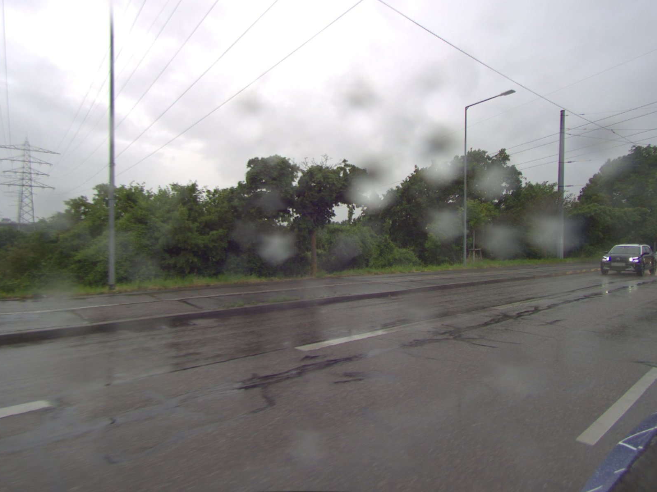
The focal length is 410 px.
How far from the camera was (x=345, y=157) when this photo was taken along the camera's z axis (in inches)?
597

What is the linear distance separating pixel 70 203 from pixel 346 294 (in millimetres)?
12242

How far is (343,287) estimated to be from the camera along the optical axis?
12.1 metres

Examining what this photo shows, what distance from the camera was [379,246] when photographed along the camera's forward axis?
24.3 m

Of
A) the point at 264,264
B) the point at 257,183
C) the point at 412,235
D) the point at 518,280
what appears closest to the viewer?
the point at 257,183

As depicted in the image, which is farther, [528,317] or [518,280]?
[518,280]

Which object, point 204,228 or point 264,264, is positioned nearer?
point 204,228

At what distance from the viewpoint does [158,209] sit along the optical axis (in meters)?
14.2

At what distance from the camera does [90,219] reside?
47.0 ft

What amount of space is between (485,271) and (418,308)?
37.5 ft

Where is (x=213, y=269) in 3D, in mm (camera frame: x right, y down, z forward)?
(-4168, 816, 14558)

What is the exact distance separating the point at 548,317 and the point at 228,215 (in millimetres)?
10705

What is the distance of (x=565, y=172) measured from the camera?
1287 inches

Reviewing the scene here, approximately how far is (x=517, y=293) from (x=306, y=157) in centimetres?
788

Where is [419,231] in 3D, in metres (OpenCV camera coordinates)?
(6.99, -1.11, 31.91)

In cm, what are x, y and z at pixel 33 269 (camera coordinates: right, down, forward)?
(-1108, 86, 1466)

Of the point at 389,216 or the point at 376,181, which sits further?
the point at 389,216

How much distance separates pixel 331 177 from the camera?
44.9ft

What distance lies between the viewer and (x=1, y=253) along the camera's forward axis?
15.0 meters

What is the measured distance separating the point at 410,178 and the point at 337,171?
18.5 m

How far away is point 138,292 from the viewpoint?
32.9 ft

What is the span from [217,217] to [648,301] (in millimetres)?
13645

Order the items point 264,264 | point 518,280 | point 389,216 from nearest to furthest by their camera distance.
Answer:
point 264,264 → point 518,280 → point 389,216
